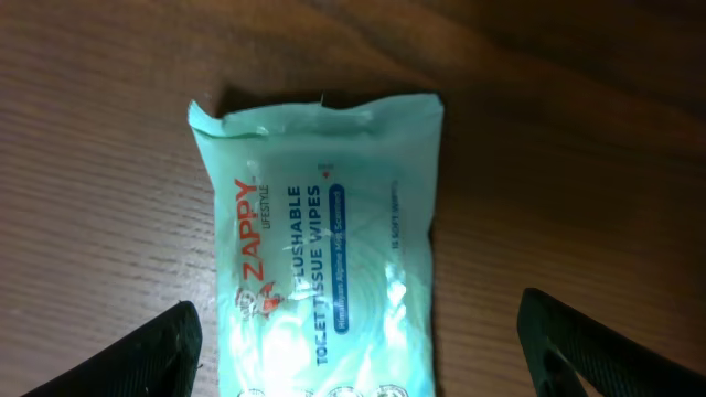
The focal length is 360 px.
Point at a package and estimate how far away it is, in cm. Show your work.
Position in the image: (322, 171)
Opposite edges: (215, 245), (429, 245)
Size in the image = 429 - 215 = 214 px
Actual size: about 6.6 cm
Depth = focal length * actual size / size in the image = 360 * 6.6 / 214 = 11.1 cm
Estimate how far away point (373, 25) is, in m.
0.121
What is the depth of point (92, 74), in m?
0.121
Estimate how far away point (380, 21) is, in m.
0.121
